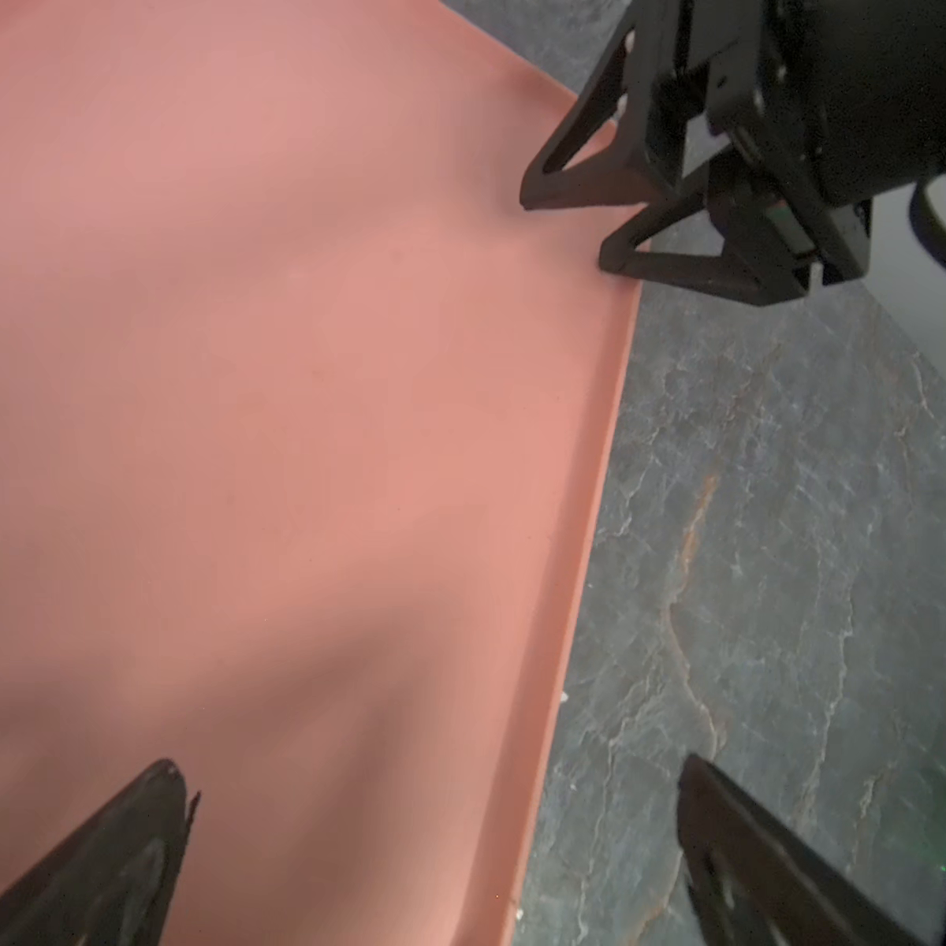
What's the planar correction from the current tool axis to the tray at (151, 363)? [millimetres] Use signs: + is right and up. (-88, 44)
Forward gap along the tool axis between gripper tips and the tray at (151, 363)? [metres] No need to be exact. 0.11
